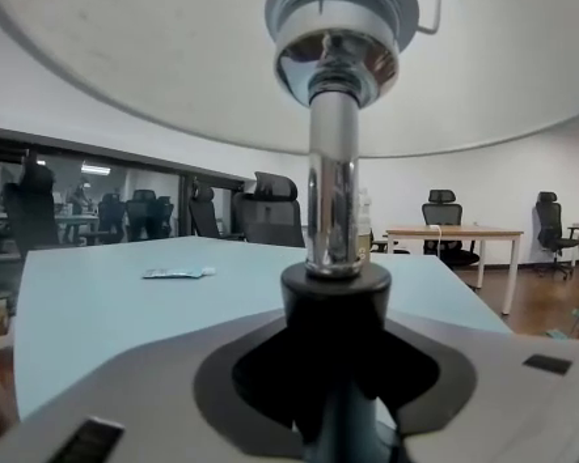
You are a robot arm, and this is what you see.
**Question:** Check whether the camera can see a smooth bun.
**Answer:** no

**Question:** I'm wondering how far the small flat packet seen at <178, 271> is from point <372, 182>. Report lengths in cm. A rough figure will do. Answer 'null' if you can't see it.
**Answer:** about 291 centimetres

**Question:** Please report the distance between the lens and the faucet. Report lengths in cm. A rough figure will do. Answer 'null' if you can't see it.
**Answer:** null

